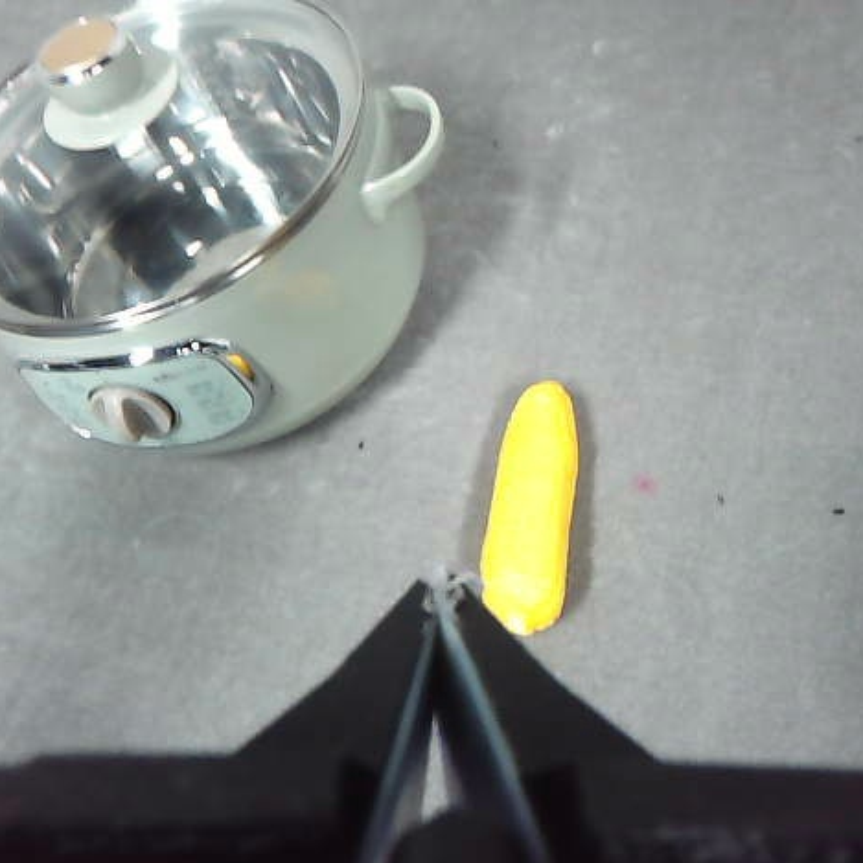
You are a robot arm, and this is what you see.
Consider the corn. Is the pot at (x=240, y=332) to its right or its left in the image?
=> left
Would the fingertips end up short of the corn if the gripper moved forward exactly 60 cm? (yes/no)
=> no
Which way in the image, up or down, should the robot move the corn to put it at the pot at (x=240, y=332)?
=> up
